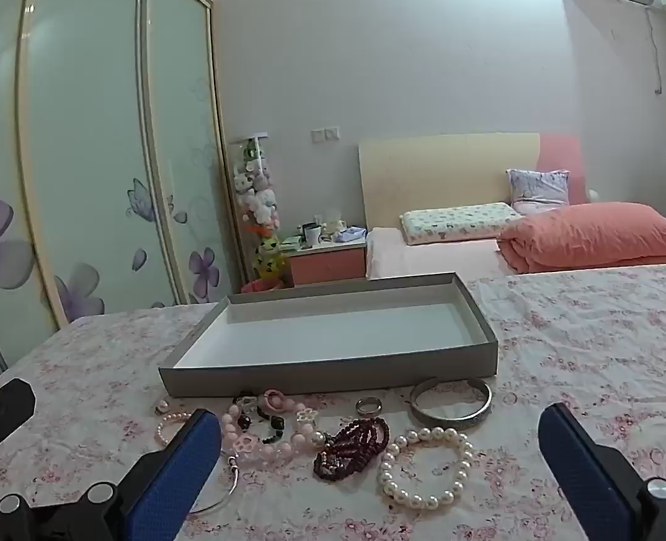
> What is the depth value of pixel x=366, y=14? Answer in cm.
It's roughly 207.8 cm from the lens.
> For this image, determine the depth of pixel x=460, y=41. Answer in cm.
205.4 cm or so.
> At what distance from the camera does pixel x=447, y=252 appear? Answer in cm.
Maybe 175.8 cm.
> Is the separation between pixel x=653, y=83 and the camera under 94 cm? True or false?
false
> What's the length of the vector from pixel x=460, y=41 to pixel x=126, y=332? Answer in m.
Straight line: 2.453 m.
